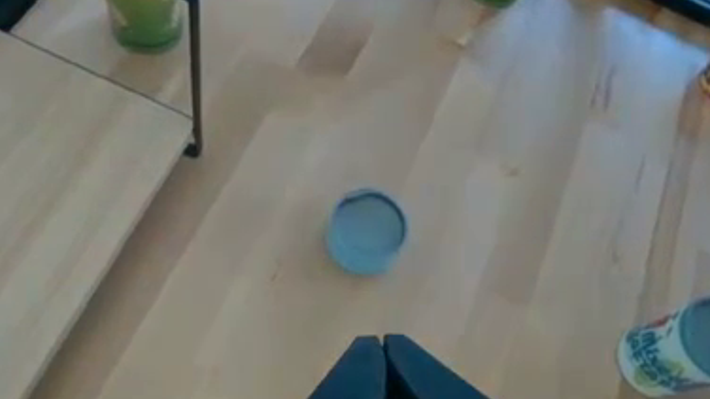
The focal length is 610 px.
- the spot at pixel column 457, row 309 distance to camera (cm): 52.0
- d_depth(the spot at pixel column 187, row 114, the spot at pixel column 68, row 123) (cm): 7.9
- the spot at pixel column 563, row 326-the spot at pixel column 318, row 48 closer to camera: spot at pixel column 563, row 326
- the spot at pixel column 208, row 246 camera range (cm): 49.7
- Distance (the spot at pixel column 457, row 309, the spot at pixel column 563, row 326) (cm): 9.6
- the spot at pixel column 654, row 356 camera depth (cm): 49.0
